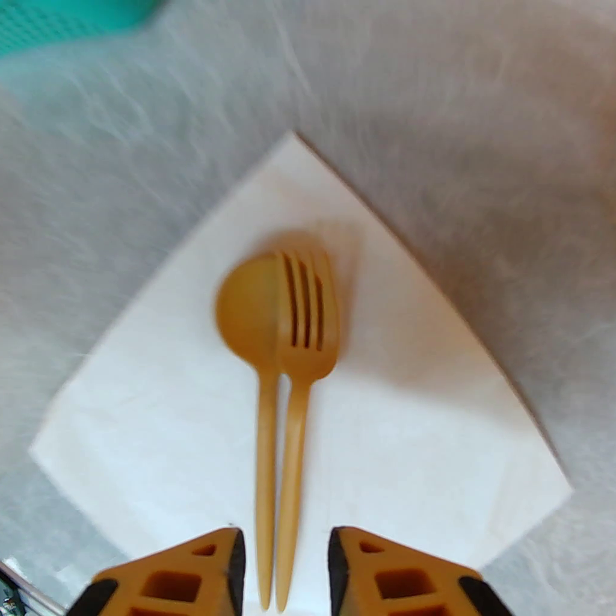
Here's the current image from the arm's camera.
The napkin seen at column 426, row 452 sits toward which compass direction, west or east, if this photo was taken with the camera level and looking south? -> West.
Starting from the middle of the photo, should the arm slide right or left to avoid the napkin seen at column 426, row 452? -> Left.
